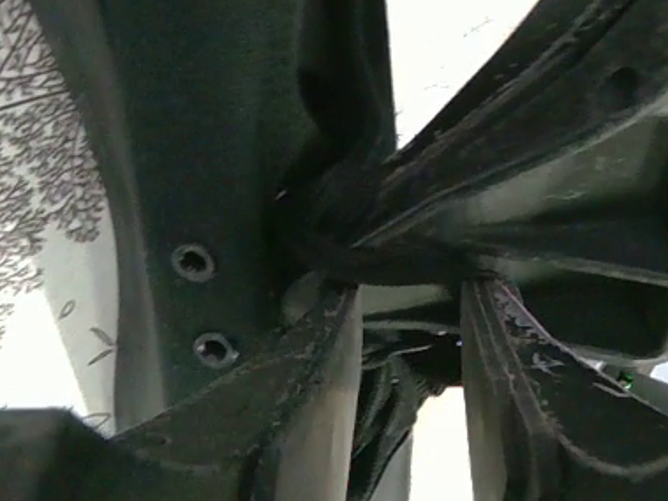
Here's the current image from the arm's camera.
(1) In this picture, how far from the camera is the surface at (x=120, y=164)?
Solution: 14.5 centimetres.
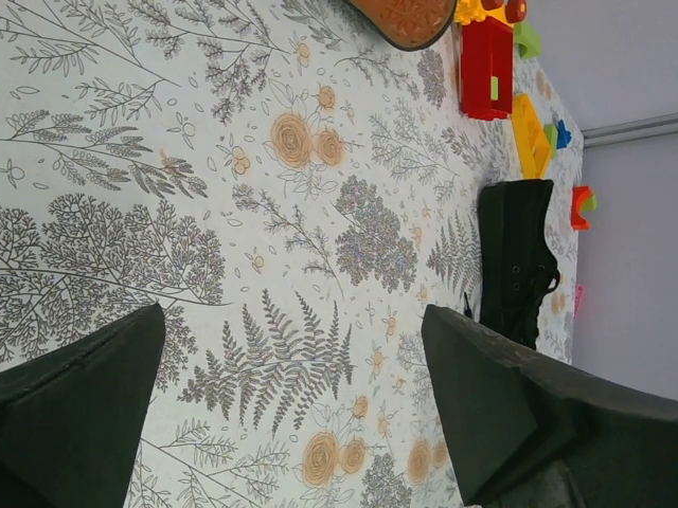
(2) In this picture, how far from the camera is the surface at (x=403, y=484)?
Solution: 42.6 centimetres.
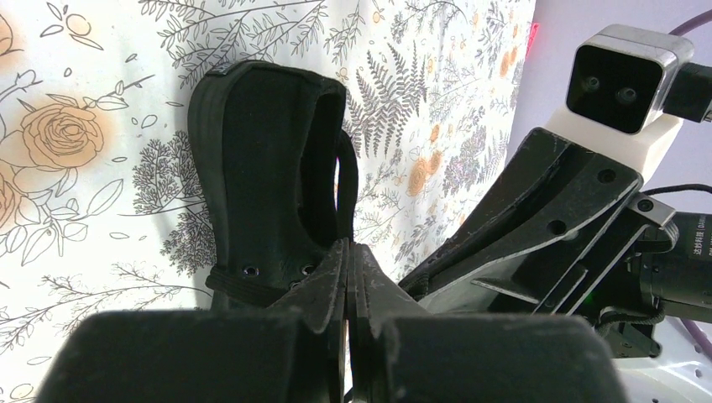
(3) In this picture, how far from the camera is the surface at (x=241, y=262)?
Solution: 19.1 centimetres.
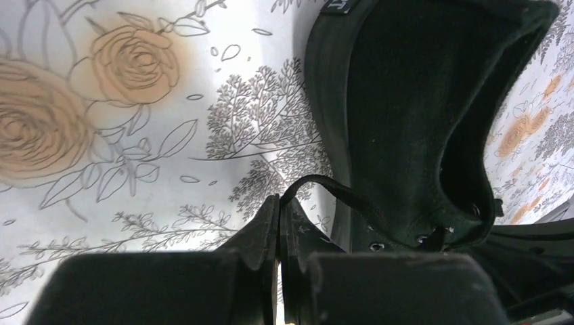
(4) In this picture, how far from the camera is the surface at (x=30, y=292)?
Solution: 11.8 centimetres.
